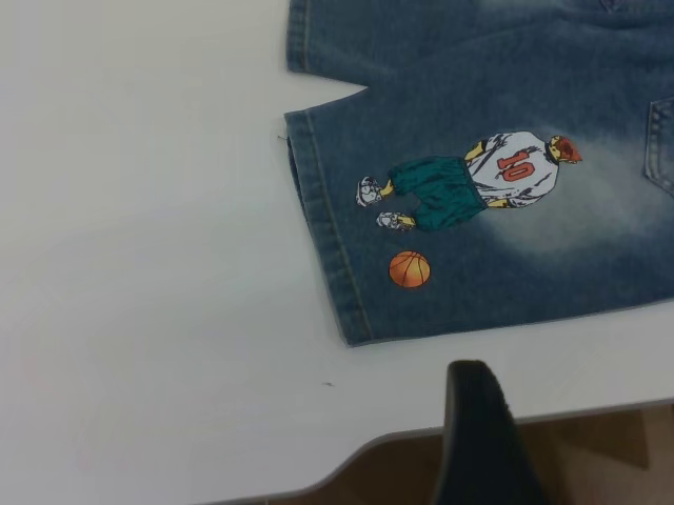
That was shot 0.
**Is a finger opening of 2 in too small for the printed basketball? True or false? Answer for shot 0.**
False.

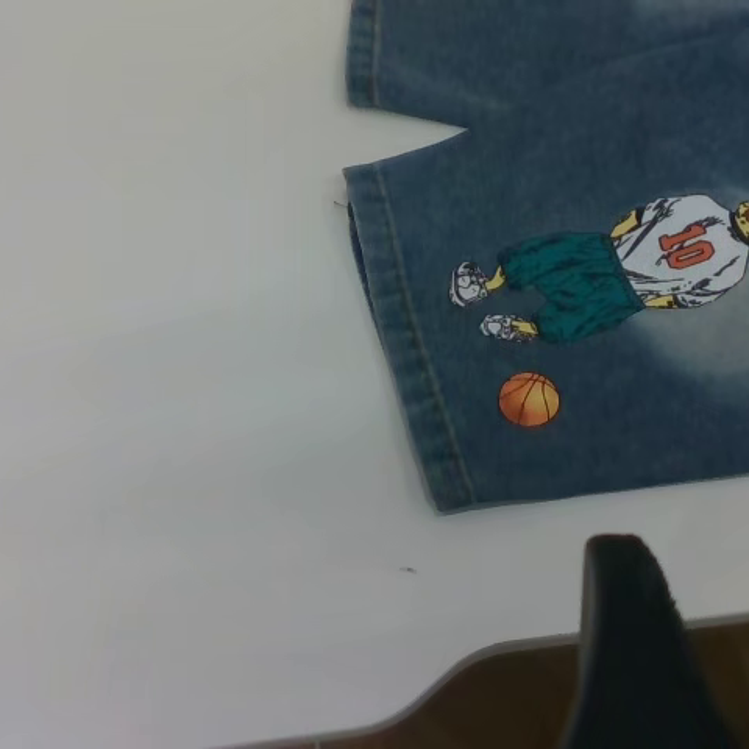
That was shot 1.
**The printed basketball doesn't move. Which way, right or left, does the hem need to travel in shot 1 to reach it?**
Right.

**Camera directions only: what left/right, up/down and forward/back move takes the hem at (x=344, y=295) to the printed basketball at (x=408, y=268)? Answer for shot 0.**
1.7 in right / 0.7 in up / 0.1 in forward.

